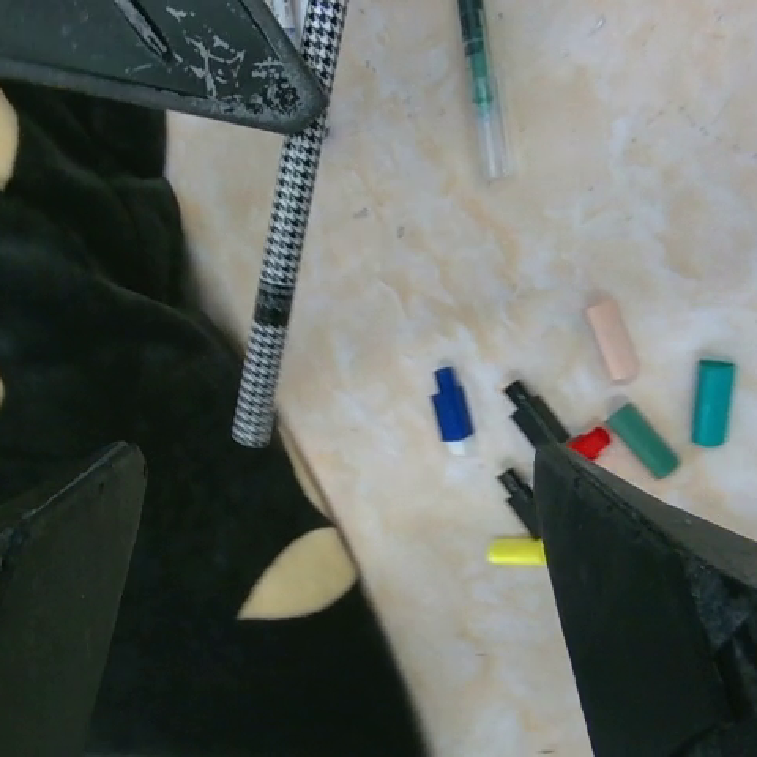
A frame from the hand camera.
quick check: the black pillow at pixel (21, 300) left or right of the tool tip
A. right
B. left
B
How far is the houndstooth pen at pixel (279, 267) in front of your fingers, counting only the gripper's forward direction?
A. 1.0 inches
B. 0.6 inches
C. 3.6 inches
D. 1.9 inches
D
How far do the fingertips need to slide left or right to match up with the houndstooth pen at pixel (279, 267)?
0.6 inches to the left
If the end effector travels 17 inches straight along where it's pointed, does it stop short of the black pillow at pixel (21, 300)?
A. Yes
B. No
B
